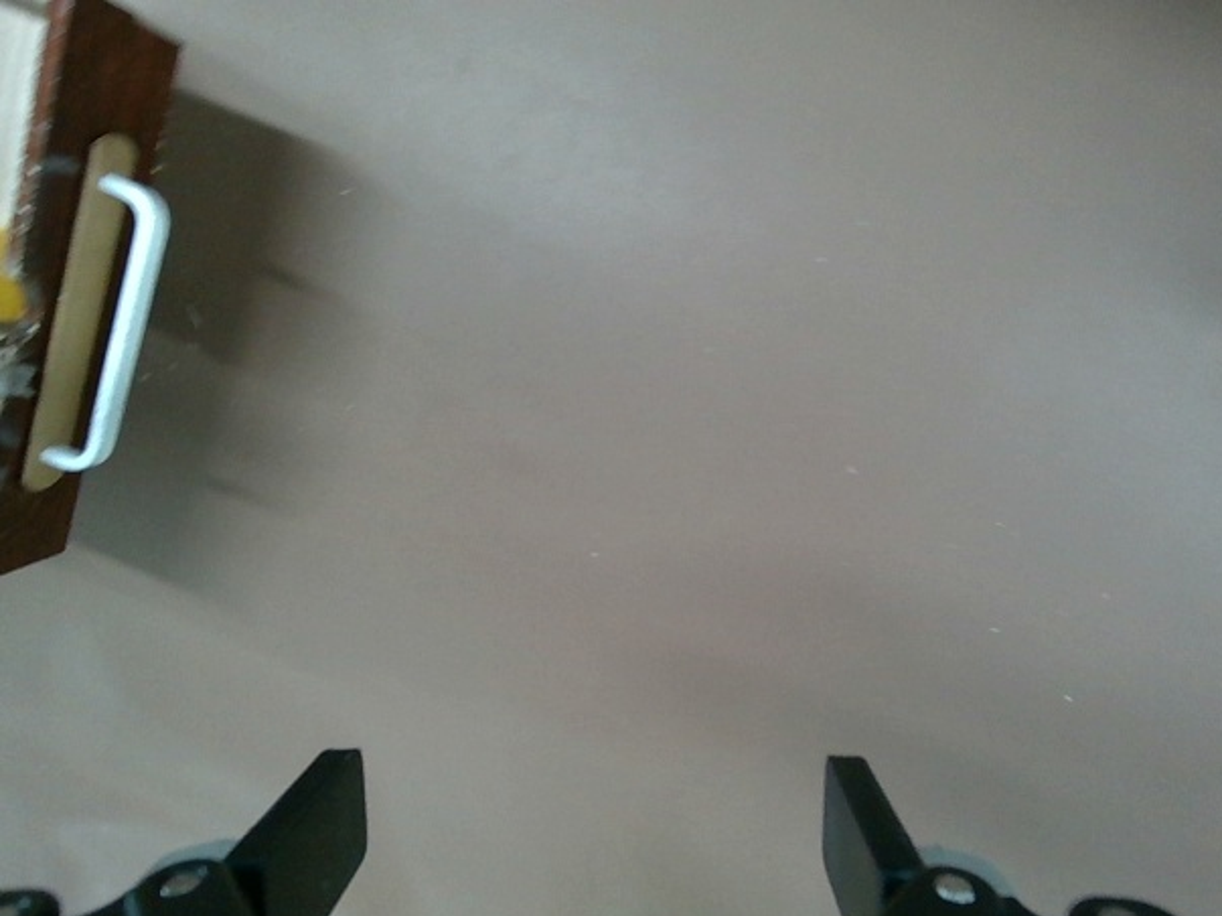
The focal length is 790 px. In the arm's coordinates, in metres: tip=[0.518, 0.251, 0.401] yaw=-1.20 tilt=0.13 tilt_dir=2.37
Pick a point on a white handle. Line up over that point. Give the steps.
White handle: pixel (150, 211)
Going straight down, the gripper lands at: (698, 477)
Error right in the image: about -0.287 m
Error up in the image: about 0.166 m
Image right, in the arm's axes = (cos(yaw), sin(yaw)) = (cos(-1.20), sin(-1.20)) = (0.362, -0.932)
Image up, in the arm's axes = (-sin(yaw), cos(yaw)) = (0.932, 0.362)
Move = error right * image right + error up * image up = -0.287 * (0.362, -0.932) + 0.166 * (0.932, 0.362) = (0.051, 0.328) m
New position = tip + move = (0.518, 0.251) + (0.051, 0.328) = (0.569, 0.579) m
Distance to move = sqrt(0.051^2 + 0.328^2) = 0.332 m
Lined up to begin with (within 0.02 m)? 0.332 >= 0.02, so no
